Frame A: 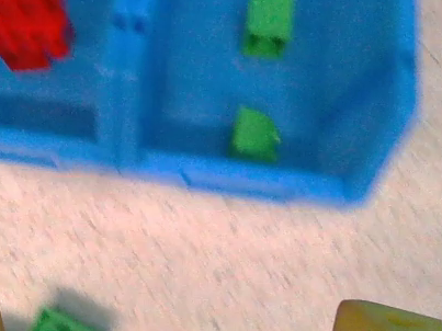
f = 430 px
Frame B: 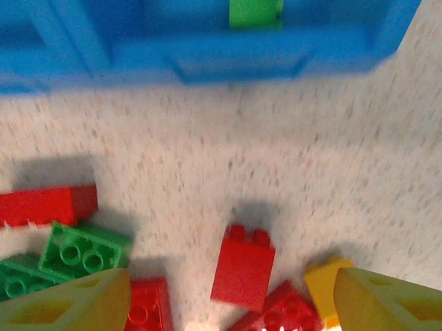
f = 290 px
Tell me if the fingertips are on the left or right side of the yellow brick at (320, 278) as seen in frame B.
Left.
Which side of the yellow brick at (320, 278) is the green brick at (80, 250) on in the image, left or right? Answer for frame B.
Left.
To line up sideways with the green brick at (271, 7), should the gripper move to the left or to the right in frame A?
Right.
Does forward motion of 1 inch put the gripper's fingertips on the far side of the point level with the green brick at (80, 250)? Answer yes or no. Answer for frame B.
No.
